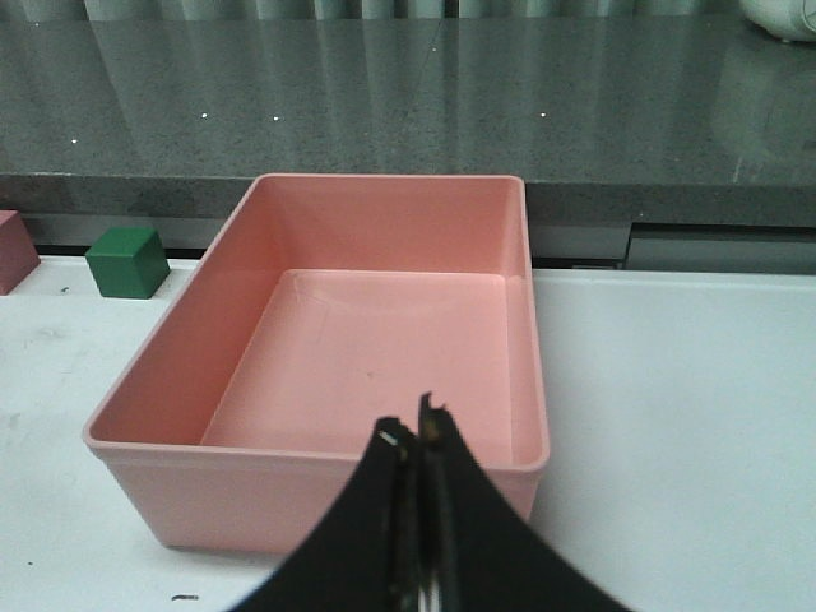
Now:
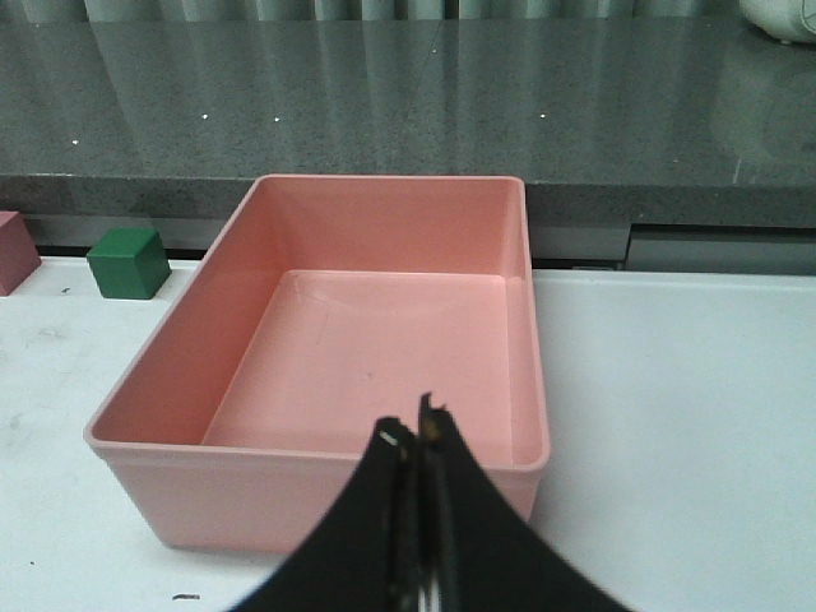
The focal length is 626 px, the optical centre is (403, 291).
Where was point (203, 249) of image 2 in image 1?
[202, 248]
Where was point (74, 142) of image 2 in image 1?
[73, 141]
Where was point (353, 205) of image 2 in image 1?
[353, 205]
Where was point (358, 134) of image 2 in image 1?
[358, 133]
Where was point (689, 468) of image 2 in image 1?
[689, 468]
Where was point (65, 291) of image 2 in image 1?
[64, 290]
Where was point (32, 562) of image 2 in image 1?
[30, 563]
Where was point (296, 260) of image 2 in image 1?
[295, 259]
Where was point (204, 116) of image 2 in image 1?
[203, 115]
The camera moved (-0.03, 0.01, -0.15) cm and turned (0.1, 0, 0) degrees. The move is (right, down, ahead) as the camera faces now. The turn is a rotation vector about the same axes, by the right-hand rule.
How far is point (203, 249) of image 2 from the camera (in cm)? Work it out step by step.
In image 1: (202, 248)
Lens distortion: small
Without the rotation = (202, 248) rotated by (-0.1, 0, 0) degrees = (202, 249)
Shift in x = 202 − 203 = -1 px, too small to triangulate
Depth ≈ 65.2 cm
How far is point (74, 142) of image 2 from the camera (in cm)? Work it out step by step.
In image 1: (73, 141)
Lens distortion: small
Without the rotation = (73, 141) rotated by (-0.1, 0, 0) degrees = (73, 142)
Shift in x = 73 − 74 = -1 px, too small to triangulate
Depth ≈ 66.6 cm
